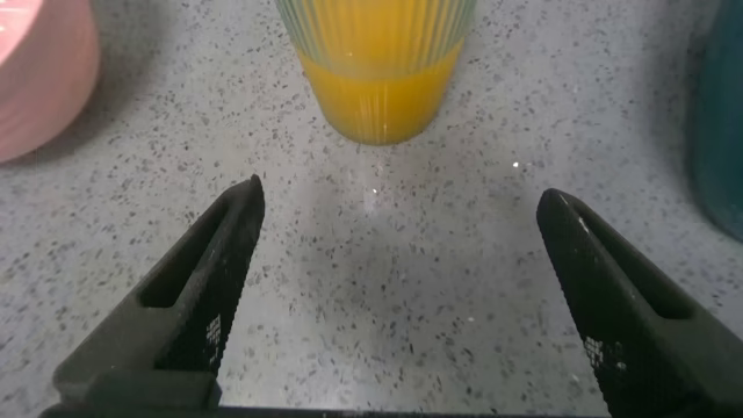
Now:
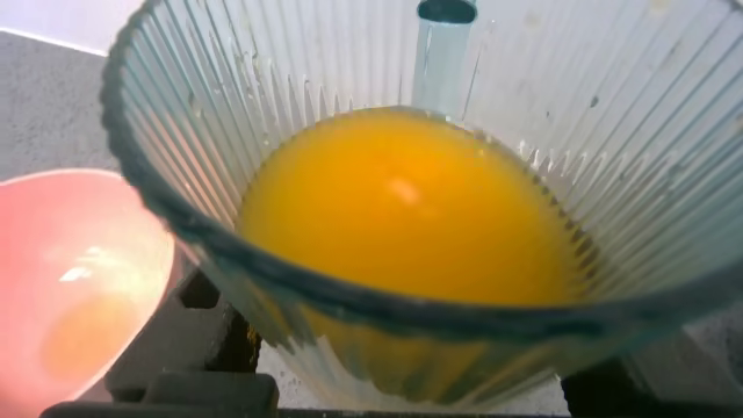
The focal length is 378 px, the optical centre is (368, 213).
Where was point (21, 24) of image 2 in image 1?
out of view
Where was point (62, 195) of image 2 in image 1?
out of view
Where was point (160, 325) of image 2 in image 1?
on the gripper
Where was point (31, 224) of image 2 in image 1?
out of view
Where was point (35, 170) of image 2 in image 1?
out of view
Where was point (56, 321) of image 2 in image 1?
out of view
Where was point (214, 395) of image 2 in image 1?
on the gripper
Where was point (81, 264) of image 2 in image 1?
out of view
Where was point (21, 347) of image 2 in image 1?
out of view
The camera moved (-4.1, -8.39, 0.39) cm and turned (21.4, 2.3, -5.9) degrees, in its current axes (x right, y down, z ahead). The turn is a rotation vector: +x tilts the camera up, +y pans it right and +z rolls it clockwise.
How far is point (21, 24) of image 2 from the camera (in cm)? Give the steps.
Match in image 1: out of view, so can't triangulate
Estimated depth ≈ 42.9 cm
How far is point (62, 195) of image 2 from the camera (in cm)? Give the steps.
Match in image 1: out of view, so can't triangulate
Estimated depth ≈ 22.3 cm
